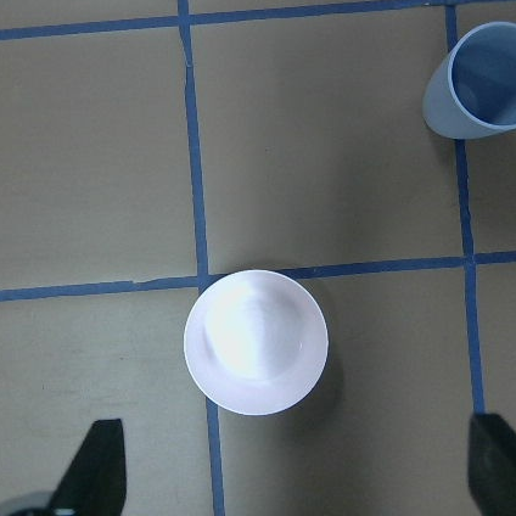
the cup located at (493, 84) lateral offset from jaws (mm): 190 to the right
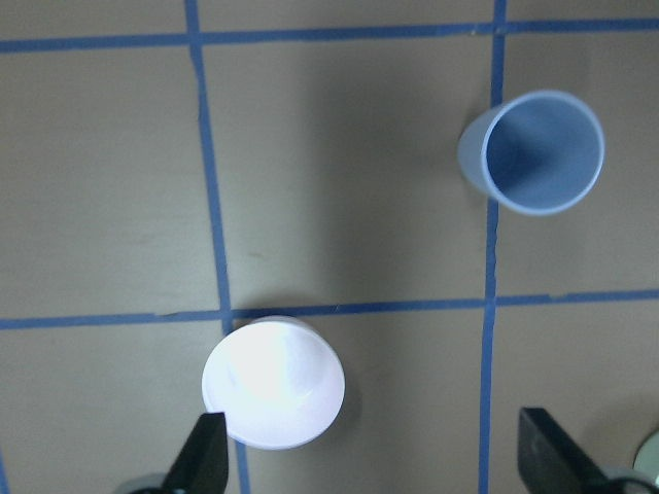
the cup located at (531, 153) lateral offset from jaws (mm): 144 to the right
